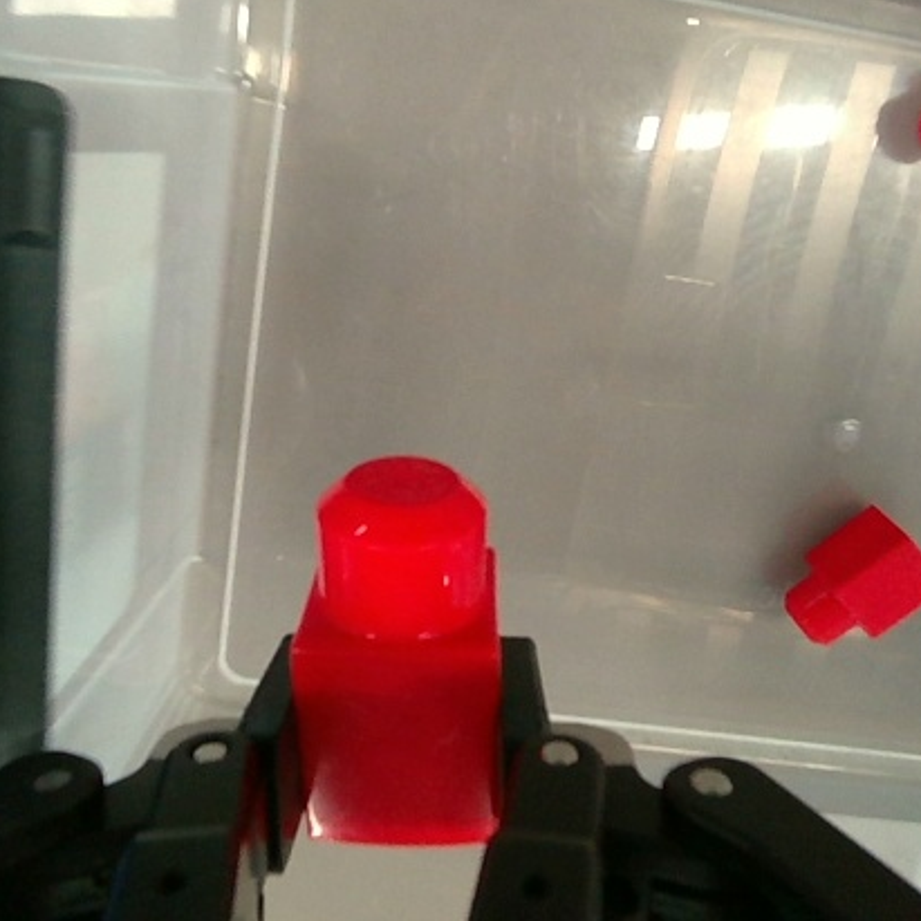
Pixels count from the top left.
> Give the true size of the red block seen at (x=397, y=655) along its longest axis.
6.1 cm
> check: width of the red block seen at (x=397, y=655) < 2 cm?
no
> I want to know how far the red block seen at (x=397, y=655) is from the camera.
12.9 cm
